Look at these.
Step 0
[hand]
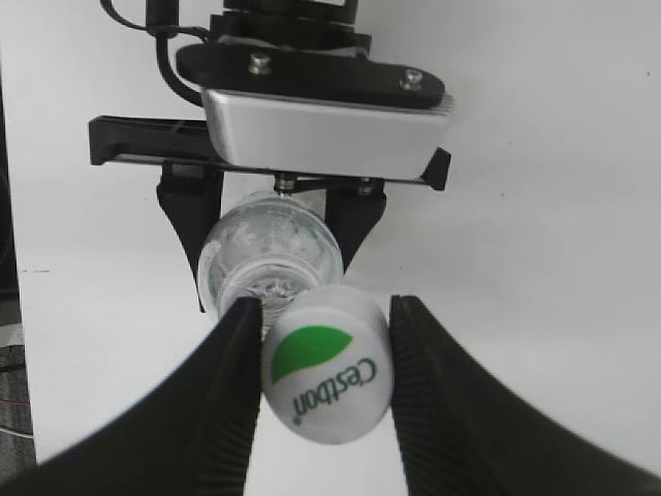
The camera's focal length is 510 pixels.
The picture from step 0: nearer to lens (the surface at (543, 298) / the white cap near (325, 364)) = The white cap near (325, 364)
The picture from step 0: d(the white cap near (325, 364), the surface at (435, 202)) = 22.3 centimetres
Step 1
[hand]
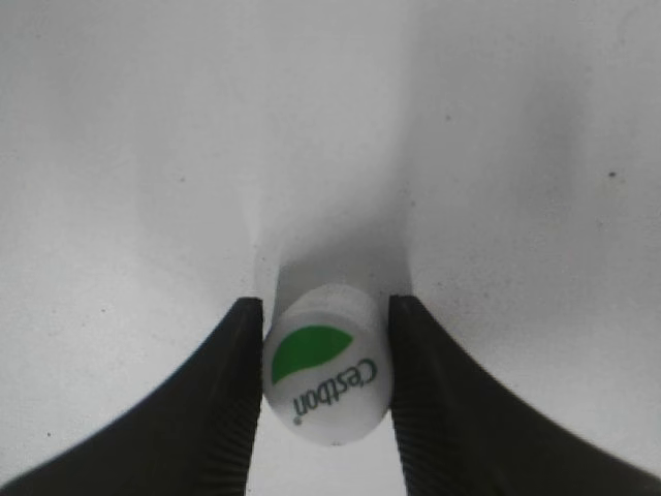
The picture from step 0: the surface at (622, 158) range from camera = 32.0 centimetres
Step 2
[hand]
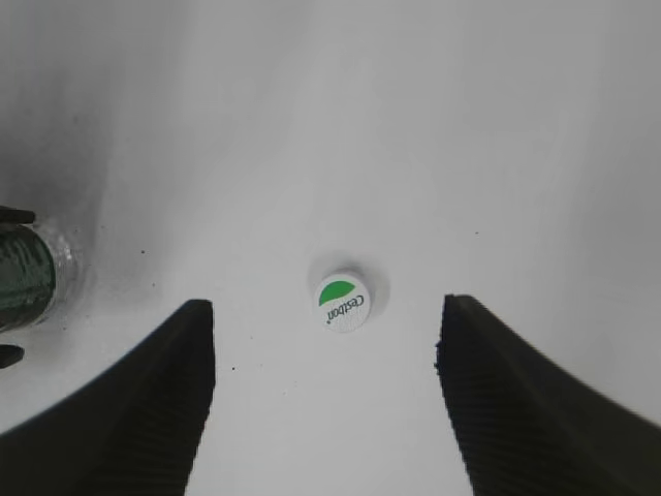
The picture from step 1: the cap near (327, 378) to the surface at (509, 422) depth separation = 4.3 centimetres
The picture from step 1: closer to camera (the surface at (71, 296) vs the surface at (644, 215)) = The surface at (644, 215)
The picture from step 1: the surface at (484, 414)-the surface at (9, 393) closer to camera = The surface at (484, 414)
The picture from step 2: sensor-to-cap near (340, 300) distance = 27.6 centimetres
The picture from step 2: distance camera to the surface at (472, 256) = 27.7 centimetres
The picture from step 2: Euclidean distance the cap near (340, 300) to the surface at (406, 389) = 6.3 centimetres
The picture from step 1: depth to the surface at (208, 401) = 7.7 centimetres
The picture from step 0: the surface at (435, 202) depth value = 32.2 centimetres
